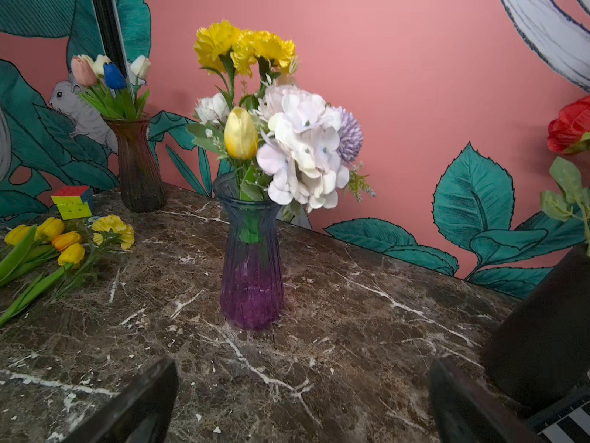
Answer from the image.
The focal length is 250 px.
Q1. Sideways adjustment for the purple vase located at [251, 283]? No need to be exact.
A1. Maybe 0.07 m left.

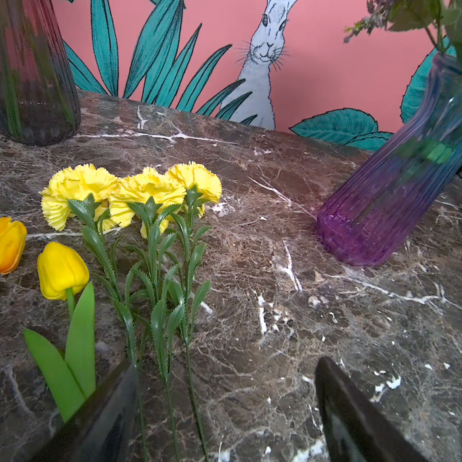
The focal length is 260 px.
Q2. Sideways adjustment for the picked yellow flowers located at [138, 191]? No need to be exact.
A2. Maybe 0.08 m left.

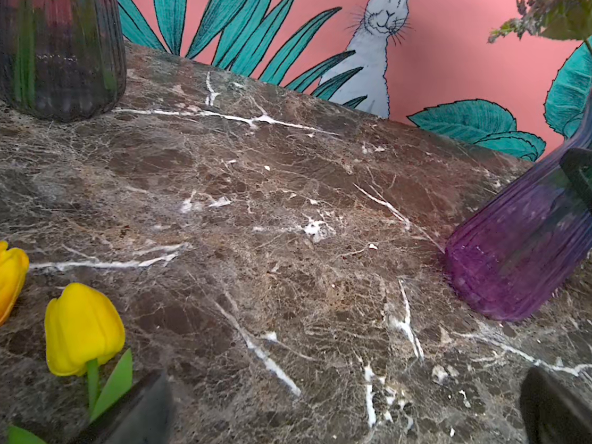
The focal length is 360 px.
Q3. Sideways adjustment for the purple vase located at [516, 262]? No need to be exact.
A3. Maybe 0.15 m right.

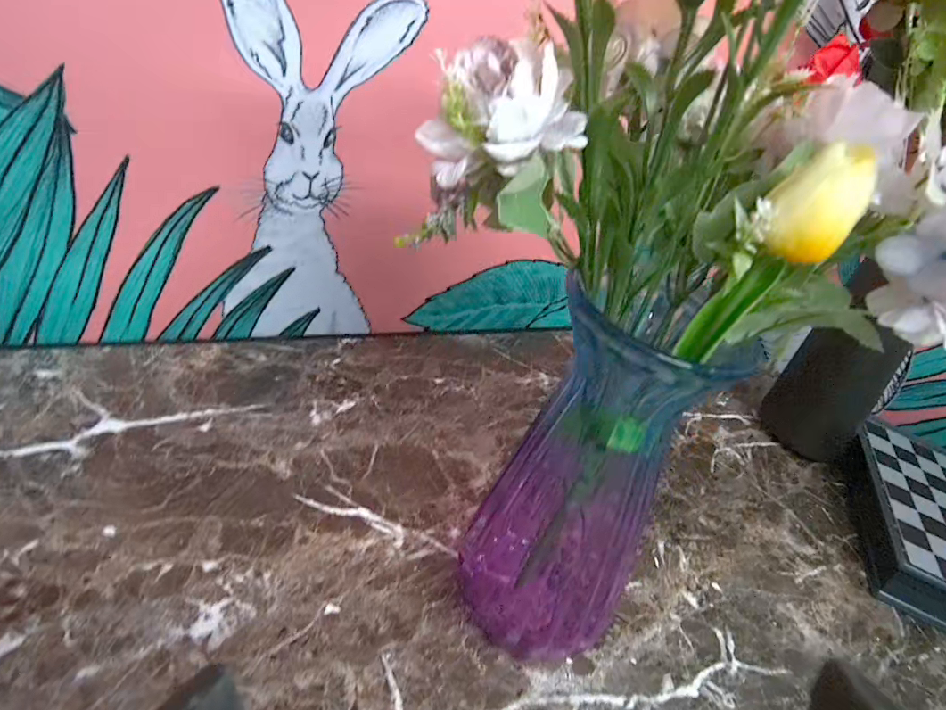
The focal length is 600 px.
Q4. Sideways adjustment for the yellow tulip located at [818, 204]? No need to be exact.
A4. Maybe 0.11 m right.

